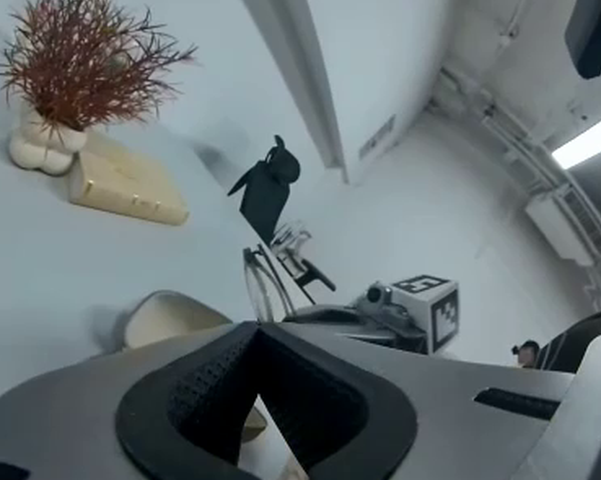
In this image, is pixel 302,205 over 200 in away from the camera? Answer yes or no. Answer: No.
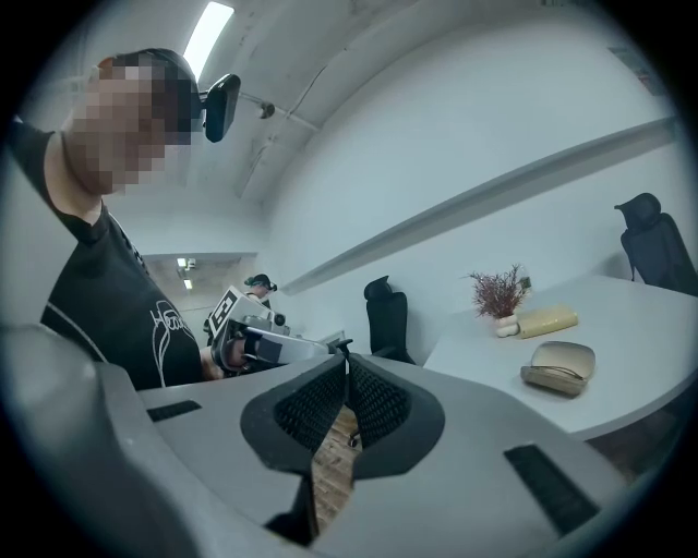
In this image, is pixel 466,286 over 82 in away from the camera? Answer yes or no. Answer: No.
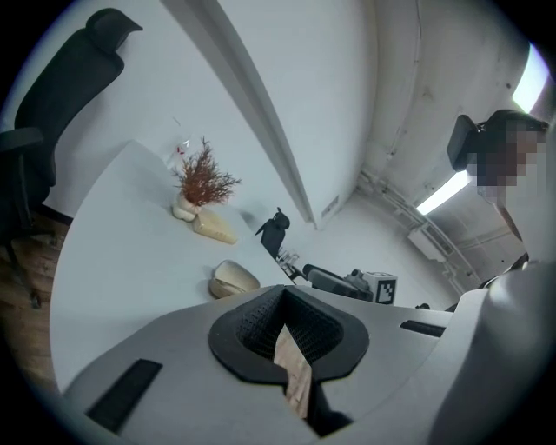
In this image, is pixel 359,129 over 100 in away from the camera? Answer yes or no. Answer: No.
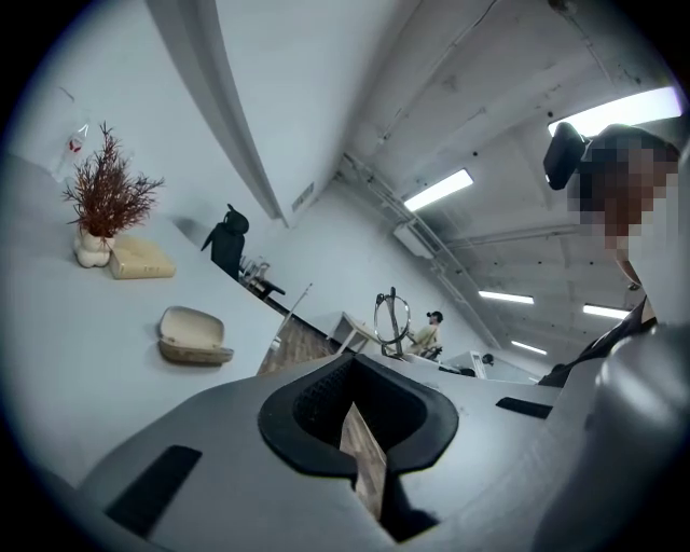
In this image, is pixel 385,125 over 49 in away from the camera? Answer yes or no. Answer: Yes.
